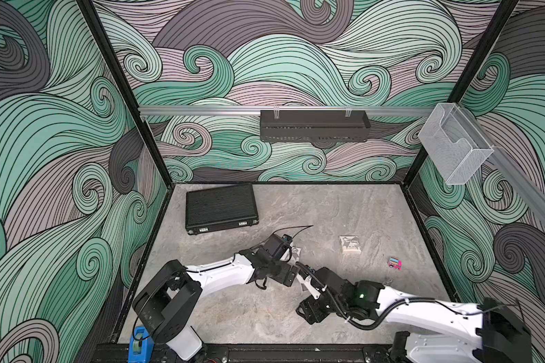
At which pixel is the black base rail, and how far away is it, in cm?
(228, 360), 75.1 cm
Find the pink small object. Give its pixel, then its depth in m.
(392, 262), 0.930 m
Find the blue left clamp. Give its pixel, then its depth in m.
(140, 351), 0.733 m
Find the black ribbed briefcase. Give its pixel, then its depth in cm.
(229, 207), 104.7 cm
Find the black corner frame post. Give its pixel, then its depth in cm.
(165, 173), 120.4 cm
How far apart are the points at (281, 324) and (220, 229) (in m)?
0.43
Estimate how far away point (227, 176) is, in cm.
124.0
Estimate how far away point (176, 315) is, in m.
0.44
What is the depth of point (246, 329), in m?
0.81
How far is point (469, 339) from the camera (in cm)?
44.1
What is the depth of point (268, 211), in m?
1.12
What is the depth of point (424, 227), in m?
1.13
